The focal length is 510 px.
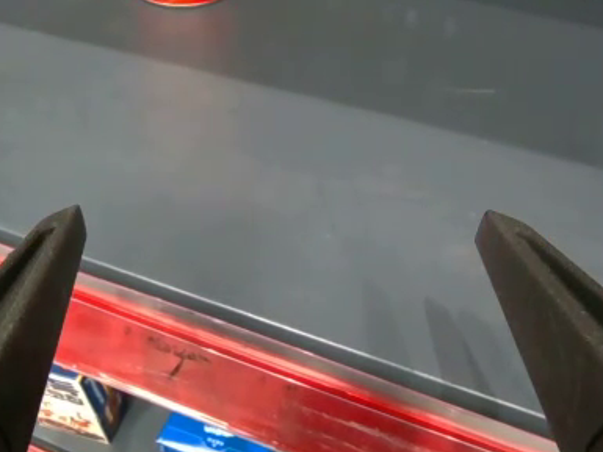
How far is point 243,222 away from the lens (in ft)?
0.63

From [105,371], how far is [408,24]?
0.24m

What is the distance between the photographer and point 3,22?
26.5cm

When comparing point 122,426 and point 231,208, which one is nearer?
point 231,208

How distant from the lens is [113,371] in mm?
180

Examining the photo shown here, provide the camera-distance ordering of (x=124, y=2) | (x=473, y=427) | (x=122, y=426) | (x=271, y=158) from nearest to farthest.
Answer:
(x=473, y=427) → (x=271, y=158) → (x=124, y=2) → (x=122, y=426)

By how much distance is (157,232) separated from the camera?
0.608ft

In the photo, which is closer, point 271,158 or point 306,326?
point 306,326

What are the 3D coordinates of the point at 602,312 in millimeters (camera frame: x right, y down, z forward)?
(50, 15, 92)

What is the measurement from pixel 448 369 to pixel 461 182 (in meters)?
0.09

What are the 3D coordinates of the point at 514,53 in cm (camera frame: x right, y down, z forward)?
(11.1, -9.1, 28.6)

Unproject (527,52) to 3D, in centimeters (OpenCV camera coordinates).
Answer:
(11.9, -9.2, 28.9)

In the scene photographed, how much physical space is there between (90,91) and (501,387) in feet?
0.68

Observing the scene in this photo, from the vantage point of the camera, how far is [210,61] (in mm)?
257

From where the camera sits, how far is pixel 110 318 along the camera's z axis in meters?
0.17

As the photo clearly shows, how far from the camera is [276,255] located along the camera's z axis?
18.4 centimetres

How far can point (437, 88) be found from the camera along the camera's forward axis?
0.26m

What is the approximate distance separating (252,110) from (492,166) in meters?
0.11

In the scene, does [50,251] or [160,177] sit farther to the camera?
[160,177]

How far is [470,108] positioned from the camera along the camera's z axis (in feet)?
0.82

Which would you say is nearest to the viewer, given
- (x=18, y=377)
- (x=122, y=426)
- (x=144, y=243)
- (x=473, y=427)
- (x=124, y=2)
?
(x=18, y=377)

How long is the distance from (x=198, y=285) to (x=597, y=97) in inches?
8.44

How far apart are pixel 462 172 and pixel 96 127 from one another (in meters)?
0.16
